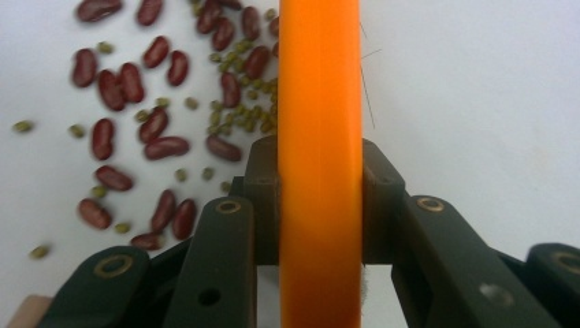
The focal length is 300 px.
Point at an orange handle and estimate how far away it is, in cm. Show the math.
Location: (319, 78)
Endpoints: (279, 164), (360, 164)
Size in pixels = 360 - 279 = 81 px
Real size: about 1.9 cm
Distance from the camera = focal length * real size / size in pixels = 300 * 1.9 / 81 = 7.0 cm
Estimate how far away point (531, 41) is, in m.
0.19
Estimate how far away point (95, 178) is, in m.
0.11
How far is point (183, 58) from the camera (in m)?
0.12
